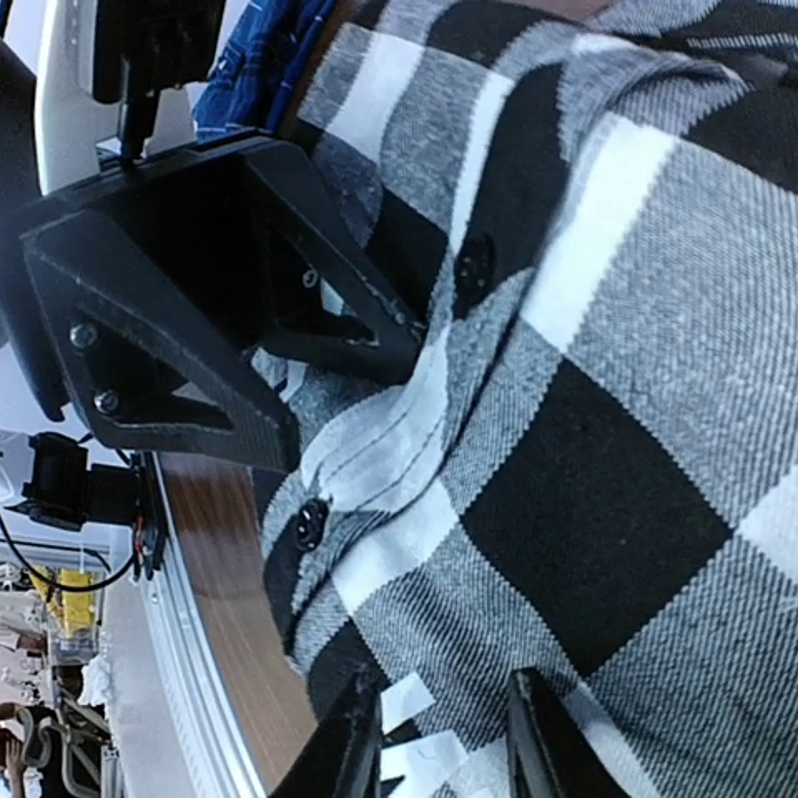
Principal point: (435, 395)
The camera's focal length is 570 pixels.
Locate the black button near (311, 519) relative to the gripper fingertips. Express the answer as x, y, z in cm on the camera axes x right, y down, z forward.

-3.4, -2.2, 4.9

